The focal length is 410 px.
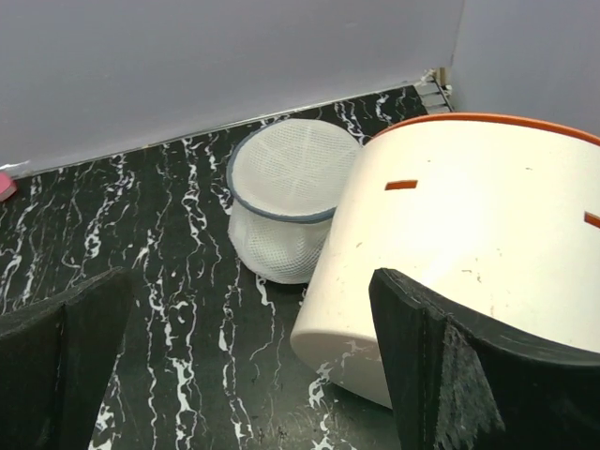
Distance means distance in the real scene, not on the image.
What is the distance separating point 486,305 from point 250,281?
34.4 cm

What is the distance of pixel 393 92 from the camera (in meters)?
0.670

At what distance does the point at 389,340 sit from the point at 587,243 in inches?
6.76

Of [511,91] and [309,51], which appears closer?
[511,91]

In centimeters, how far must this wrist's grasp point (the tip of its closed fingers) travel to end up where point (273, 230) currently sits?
30.9

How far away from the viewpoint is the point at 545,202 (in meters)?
0.244

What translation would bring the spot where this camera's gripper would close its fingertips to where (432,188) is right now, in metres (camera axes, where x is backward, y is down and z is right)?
(-0.117, -0.042, 0.102)

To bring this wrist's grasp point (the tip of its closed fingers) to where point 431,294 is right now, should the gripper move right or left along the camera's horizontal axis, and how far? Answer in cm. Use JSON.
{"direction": "right", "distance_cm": 5.5}

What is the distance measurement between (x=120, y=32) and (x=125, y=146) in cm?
19.9

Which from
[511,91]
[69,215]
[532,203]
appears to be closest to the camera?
[532,203]

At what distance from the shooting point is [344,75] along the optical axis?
666mm

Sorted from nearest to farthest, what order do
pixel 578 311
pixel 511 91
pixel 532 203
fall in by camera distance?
pixel 578 311
pixel 532 203
pixel 511 91

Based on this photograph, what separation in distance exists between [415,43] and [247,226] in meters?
0.404

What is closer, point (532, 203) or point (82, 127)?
point (532, 203)

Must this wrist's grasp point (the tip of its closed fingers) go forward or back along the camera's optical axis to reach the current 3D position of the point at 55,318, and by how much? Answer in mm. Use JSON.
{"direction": "back", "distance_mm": 59}

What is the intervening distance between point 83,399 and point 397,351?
0.291 ft

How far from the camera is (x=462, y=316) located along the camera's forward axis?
0.319 ft

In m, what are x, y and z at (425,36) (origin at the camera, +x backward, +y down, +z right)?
(-0.635, -0.289, 0.190)

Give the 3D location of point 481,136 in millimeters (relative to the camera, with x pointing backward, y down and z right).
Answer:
(-274, -58, 118)

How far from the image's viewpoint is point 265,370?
457 millimetres

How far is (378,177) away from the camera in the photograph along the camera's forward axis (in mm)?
295

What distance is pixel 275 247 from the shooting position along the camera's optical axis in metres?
0.465

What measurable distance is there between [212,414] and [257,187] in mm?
255

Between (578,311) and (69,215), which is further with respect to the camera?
(69,215)

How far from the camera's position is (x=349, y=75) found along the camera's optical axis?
667mm

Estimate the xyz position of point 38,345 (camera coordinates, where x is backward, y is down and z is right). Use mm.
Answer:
(-82, 26, -55)

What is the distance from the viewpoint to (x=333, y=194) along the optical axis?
1.428 feet
